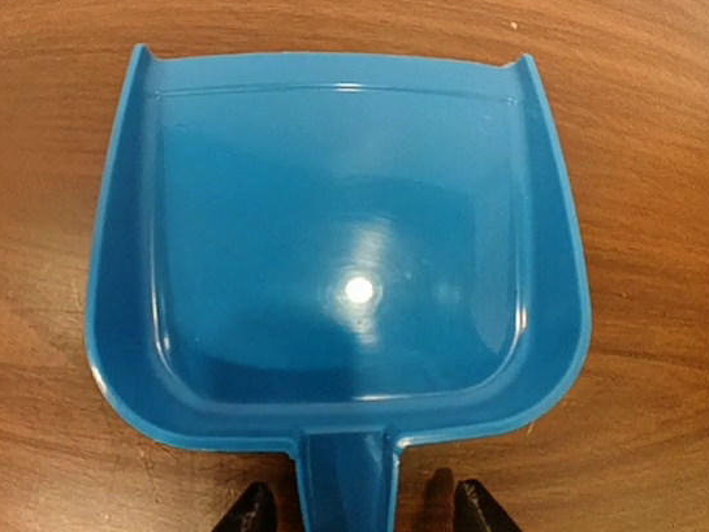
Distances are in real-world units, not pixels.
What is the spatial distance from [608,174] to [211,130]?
125 millimetres

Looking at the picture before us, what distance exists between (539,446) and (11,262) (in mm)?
166

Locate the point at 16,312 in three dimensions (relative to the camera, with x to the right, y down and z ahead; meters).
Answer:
(-0.102, 0.014, 0.106)

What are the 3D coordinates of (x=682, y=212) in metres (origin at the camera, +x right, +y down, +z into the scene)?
(0.117, -0.019, 0.127)

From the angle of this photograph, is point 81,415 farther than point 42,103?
No

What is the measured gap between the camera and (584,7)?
0.480 ft

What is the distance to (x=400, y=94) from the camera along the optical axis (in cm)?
12.1

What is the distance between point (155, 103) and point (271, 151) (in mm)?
40

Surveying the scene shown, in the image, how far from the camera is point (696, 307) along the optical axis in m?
0.120

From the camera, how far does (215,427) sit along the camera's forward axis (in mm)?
91

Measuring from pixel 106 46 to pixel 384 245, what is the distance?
0.122m

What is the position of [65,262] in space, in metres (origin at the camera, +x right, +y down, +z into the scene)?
(-0.084, -0.001, 0.110)

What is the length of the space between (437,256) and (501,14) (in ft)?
0.330

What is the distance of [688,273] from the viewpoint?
0.401 ft

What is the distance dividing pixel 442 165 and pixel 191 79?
0.255 feet

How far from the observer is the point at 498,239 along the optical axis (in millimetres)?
115

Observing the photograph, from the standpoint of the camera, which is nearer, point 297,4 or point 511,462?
point 511,462

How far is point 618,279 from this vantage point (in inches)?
4.71

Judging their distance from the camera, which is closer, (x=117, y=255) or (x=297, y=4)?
(x=117, y=255)

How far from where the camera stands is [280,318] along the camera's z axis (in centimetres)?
10.8

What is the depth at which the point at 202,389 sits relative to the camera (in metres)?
0.103
